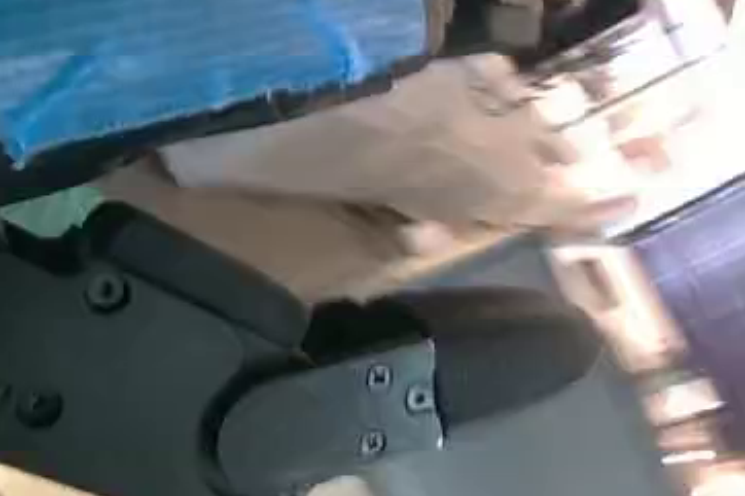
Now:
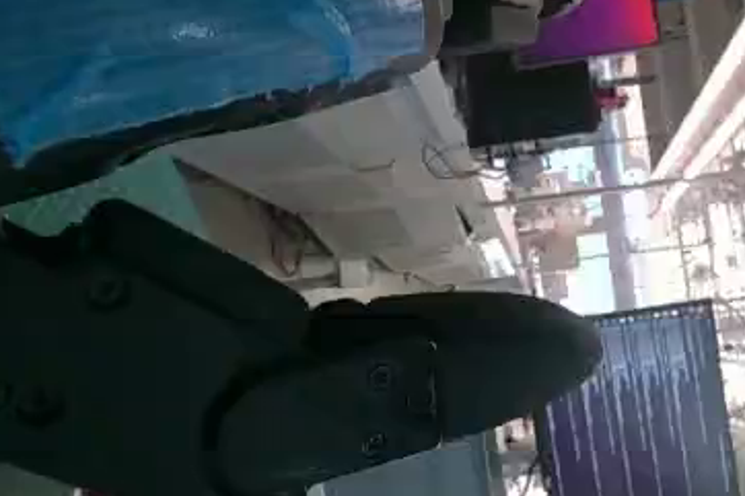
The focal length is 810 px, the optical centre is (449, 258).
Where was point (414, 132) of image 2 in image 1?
[461, 81]
